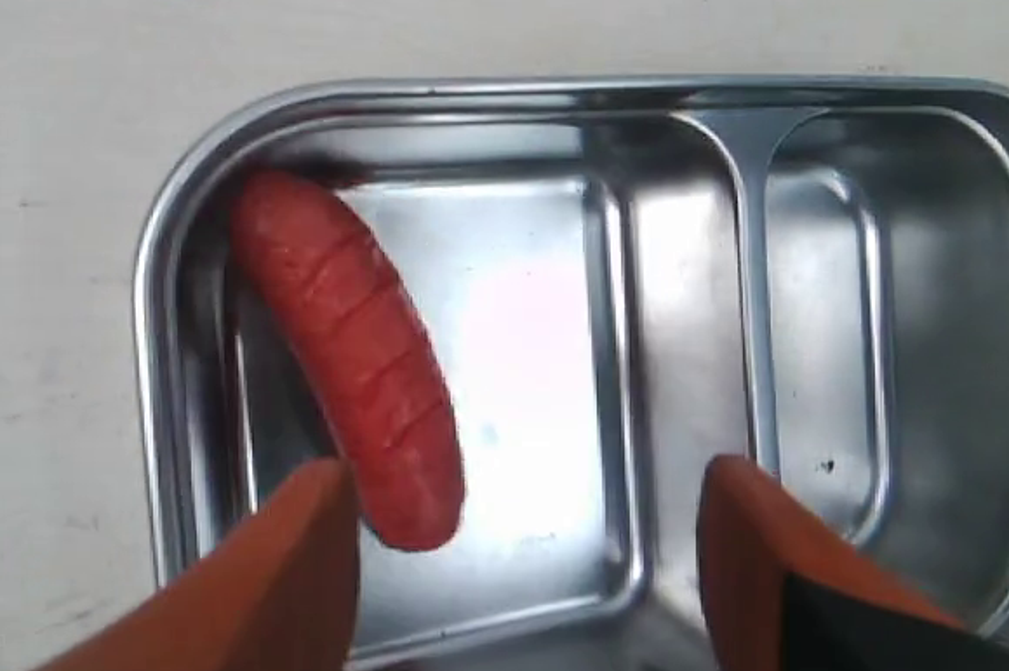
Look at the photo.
The overall length of the red sausage works out to 3 inches.
The true width of the red sausage is 1 inch.
The range from the camera to the red sausage is 7 inches.
